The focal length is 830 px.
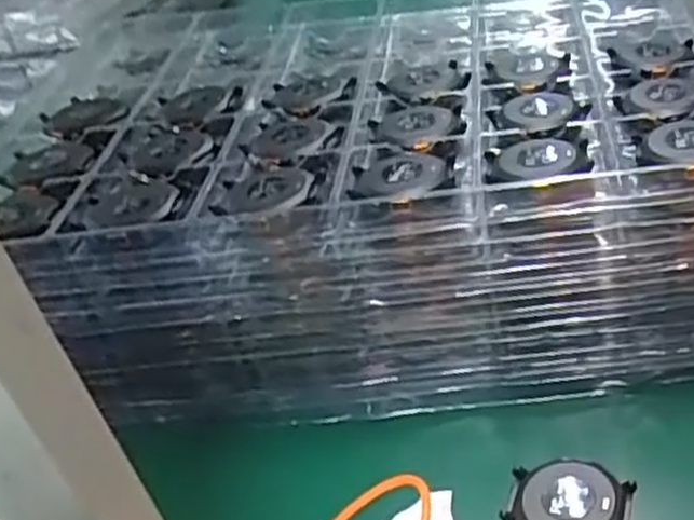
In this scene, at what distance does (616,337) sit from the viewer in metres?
0.440

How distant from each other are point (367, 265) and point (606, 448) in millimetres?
175

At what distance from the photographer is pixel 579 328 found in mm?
439

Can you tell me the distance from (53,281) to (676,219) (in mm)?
316

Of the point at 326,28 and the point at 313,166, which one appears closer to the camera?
the point at 313,166

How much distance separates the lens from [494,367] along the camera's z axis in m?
0.462

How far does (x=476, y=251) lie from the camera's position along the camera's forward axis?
1.380ft

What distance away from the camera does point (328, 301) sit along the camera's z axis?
1.479 feet

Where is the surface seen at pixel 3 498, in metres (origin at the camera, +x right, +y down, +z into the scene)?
(-0.108, 0.078, 0.301)

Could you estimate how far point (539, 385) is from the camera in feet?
1.521

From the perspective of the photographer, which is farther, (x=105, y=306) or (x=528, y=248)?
(x=105, y=306)

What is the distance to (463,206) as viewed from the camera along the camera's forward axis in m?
0.409

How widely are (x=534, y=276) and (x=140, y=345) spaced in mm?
215

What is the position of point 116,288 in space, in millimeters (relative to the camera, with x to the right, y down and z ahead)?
(-114, 15, 462)

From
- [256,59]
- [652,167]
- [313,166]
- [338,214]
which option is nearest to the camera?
[652,167]

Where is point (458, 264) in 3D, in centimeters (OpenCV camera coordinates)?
(5.7, 0.2, 42.6)

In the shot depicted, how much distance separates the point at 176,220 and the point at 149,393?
0.112 meters

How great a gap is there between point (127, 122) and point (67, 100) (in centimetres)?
8.8

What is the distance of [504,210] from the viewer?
405 millimetres

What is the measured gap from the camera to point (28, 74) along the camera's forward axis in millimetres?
867

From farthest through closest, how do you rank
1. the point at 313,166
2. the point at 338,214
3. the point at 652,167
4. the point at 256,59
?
the point at 256,59, the point at 313,166, the point at 338,214, the point at 652,167

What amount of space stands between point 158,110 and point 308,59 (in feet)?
0.386
